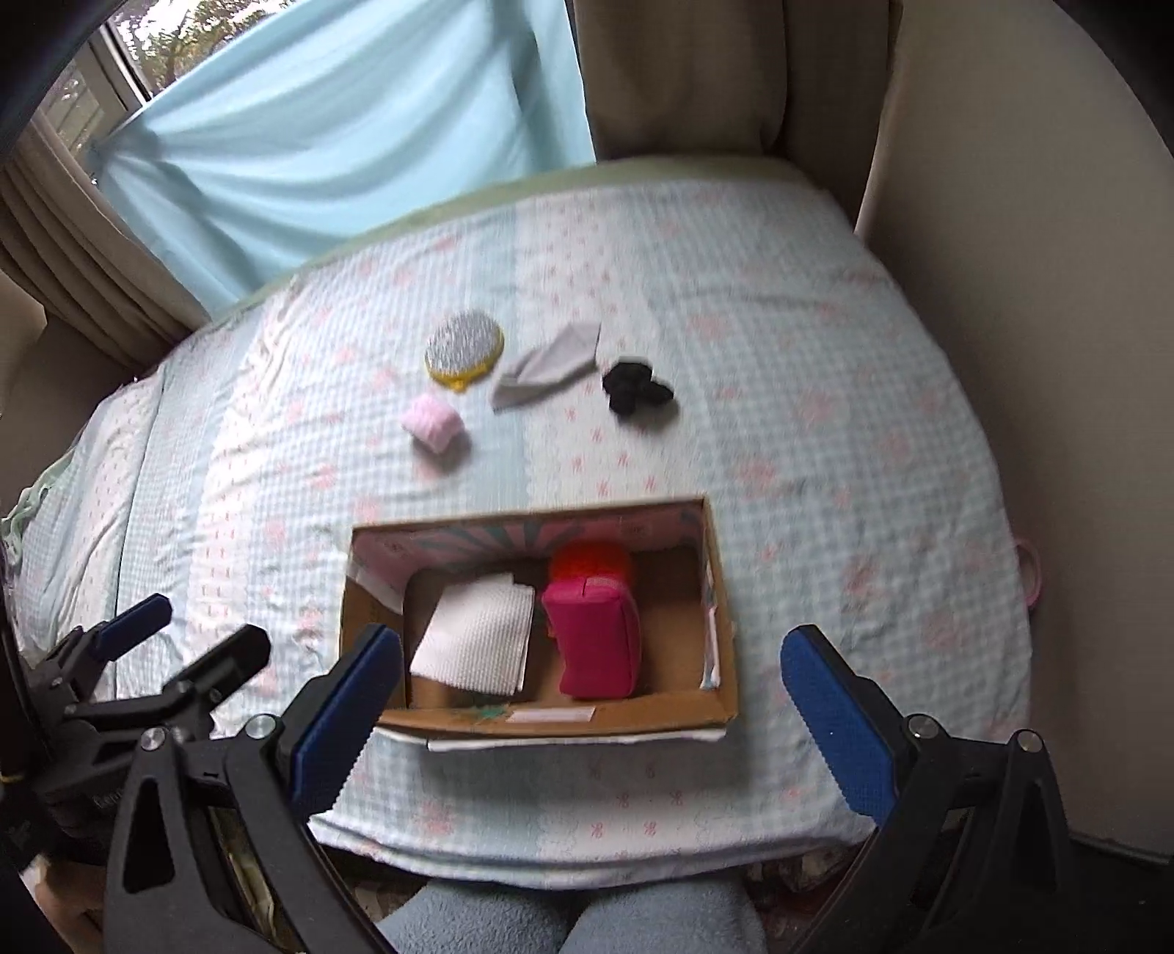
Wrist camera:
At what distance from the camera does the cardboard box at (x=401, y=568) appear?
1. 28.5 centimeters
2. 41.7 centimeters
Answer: 2
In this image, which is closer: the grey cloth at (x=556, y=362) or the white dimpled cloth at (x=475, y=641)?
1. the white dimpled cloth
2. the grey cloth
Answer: 1
